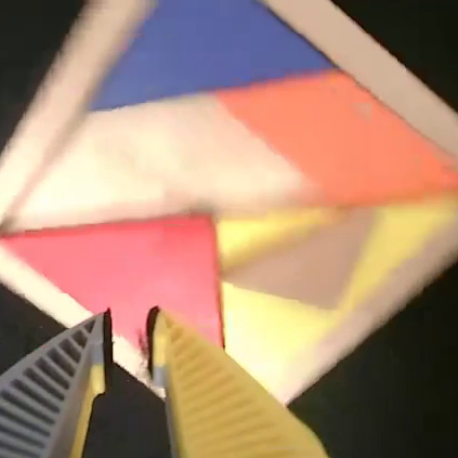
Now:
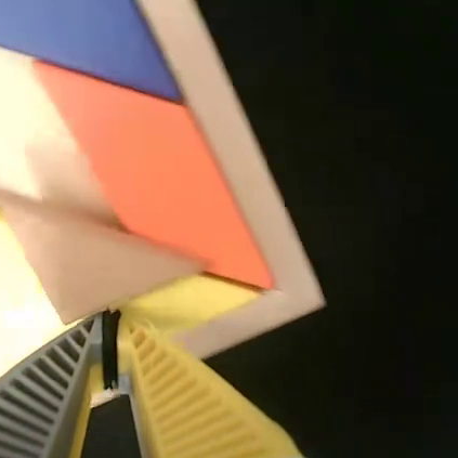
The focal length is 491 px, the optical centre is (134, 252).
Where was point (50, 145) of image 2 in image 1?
[246, 151]
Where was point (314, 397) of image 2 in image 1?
out of view
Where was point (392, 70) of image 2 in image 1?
out of view
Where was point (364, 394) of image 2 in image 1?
out of view
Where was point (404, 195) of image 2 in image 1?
out of view
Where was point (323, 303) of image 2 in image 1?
out of view
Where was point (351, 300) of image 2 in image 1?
out of view
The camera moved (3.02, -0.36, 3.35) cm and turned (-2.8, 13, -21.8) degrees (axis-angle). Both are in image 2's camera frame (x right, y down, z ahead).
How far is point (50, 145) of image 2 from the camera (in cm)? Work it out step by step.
Match in image 1: (246, 151)
Lens distortion: small
Corrected for the turn = (246, 151) rotated by (2.8, -13, 21.8) degrees = (169, 157)
Disparity in x = 169 - 50 = 119 px
Pixels from centre = 169 - 134 = 35 px
Depth = (focal length * move right - pixels from centre * move ahead) / disparity = (491 * 3.02 - 35 * 3.35) / 119 = (1482.82 - 117.25) / 119 = 1365.57 / 119 = 11.5 cm
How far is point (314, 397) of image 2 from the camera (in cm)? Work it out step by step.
Match in image 1: out of view, so can't triangulate
Estimated depth ≈ 14.0 cm
